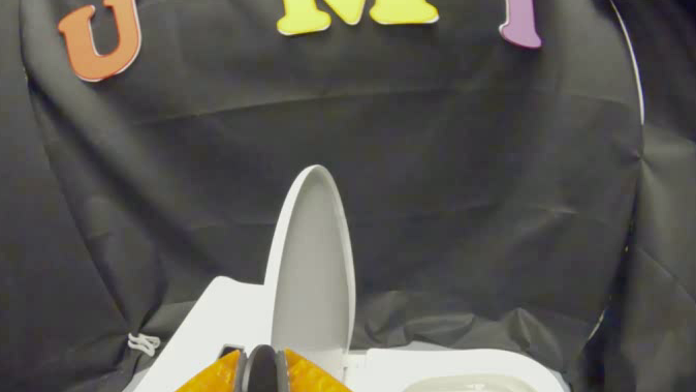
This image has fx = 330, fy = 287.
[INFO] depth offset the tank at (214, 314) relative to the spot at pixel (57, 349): -28.4 centimetres
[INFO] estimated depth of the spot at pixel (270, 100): 84.9 centimetres
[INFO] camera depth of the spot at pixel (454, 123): 87.3 centimetres
